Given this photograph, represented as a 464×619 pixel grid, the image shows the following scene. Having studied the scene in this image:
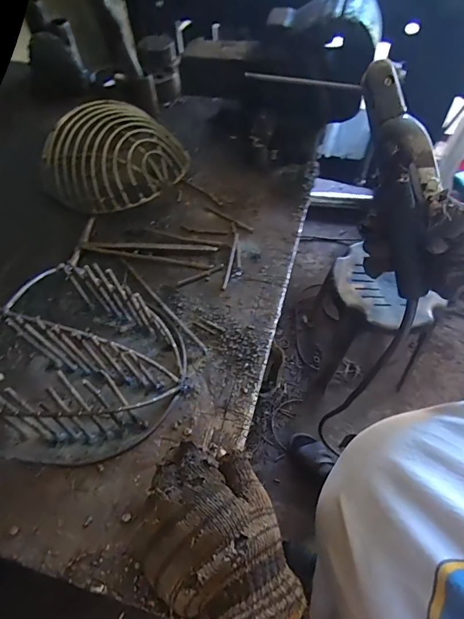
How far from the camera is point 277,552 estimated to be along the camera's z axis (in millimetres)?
315

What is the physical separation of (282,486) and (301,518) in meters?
0.103

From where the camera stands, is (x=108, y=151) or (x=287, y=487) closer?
(x=108, y=151)

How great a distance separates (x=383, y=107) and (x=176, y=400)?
1.239ft

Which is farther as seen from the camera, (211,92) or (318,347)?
(318,347)

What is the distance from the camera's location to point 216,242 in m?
0.582

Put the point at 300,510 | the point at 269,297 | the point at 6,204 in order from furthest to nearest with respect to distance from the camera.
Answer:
the point at 300,510 > the point at 6,204 > the point at 269,297

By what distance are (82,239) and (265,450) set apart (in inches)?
36.39

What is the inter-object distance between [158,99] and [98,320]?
1.736ft

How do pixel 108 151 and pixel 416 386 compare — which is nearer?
pixel 108 151

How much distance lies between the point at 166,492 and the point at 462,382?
1.417m

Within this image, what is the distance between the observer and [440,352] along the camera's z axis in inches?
56.91

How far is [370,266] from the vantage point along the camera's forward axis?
42.4 centimetres

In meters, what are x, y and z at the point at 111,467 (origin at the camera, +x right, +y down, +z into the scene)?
(-0.130, 0.171, 0.409)

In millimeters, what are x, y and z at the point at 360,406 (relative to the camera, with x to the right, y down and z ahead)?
(450, 338, 1321)

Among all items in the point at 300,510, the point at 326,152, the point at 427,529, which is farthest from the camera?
the point at 326,152

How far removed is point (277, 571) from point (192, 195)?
1.797 ft

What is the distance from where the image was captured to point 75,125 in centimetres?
61.2

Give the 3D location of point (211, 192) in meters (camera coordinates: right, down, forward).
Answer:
(-0.036, -0.203, 0.653)

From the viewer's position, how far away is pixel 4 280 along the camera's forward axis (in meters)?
0.593

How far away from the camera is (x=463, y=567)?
0.629 feet

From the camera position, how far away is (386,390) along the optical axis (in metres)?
1.339

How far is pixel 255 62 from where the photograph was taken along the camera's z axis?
2.083 ft
